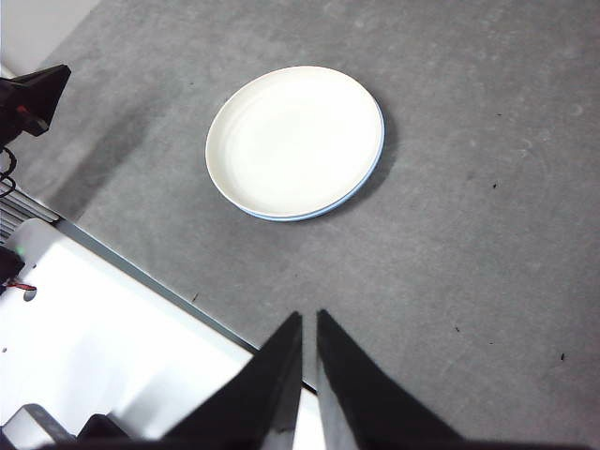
Query: Where along the depth axis is the blue plate @ x=361, y=183, counting from the camera?
Result: About 431 mm.
Query: Compare pixel x=123, y=163 with the white plate @ x=295, y=140: which one is closer to the camera?
Result: The white plate @ x=295, y=140.
Query: I'd like to know the distance between the white plate @ x=295, y=140 and the blue plate @ x=361, y=183.
Result: About 111 mm.
Query: How far off is pixel x=399, y=277 from whoever took this picture?
Result: About 404 mm.
Query: I'd like to know which is nearer the camera: pixel x=45, y=370 or pixel x=20, y=198.
Result: Pixel x=45, y=370.
Query: Measure the straight-line distance from pixel x=20, y=198 to pixel x=100, y=371.
Result: About 307 mm.
